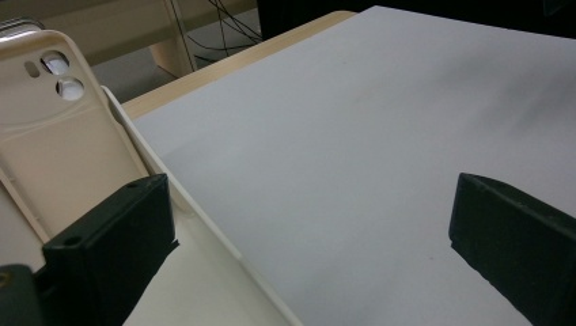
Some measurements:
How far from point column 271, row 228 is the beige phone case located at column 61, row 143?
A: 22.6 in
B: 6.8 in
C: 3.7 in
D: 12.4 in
B
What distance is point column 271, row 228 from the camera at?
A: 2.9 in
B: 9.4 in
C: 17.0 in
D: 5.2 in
B
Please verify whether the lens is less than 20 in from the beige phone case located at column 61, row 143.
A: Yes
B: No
A
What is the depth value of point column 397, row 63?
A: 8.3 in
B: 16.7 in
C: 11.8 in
B
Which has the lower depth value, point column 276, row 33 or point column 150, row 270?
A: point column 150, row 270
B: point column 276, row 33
A
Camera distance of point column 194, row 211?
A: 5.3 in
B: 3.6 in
A
